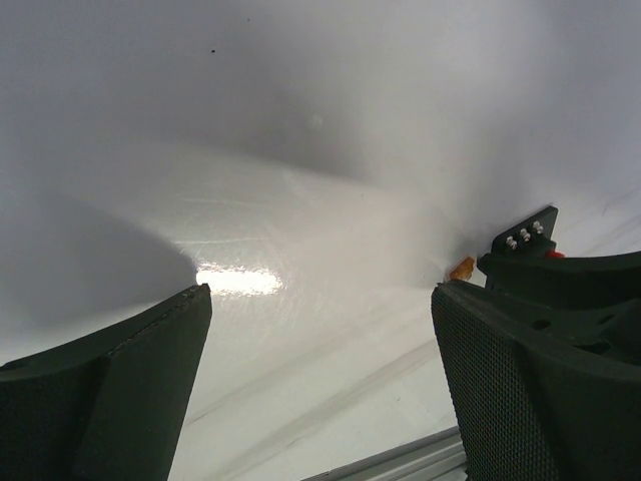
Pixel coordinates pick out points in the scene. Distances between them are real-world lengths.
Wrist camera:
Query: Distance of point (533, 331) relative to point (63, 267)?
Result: 5.5 in.
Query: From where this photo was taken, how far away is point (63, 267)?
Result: 4.9 in.
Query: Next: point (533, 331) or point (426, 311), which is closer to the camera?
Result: Point (533, 331).
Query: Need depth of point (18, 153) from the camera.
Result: 4.2 in.
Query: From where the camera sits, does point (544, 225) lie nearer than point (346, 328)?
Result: No.
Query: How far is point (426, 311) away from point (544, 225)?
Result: 4.5 in.
